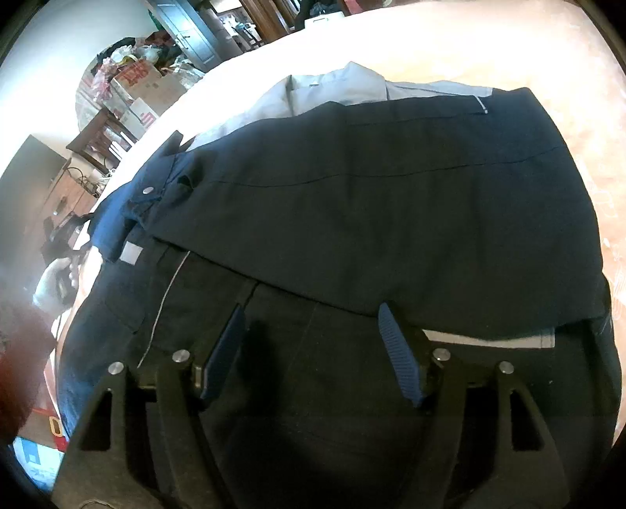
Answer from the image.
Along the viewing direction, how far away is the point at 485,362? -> I'd say 7.1 cm.
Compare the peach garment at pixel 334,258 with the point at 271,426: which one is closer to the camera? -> I don't see a peach garment.
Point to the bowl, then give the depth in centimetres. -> I can't answer that: there isn't a bowl in the photo.
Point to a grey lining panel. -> 333,88
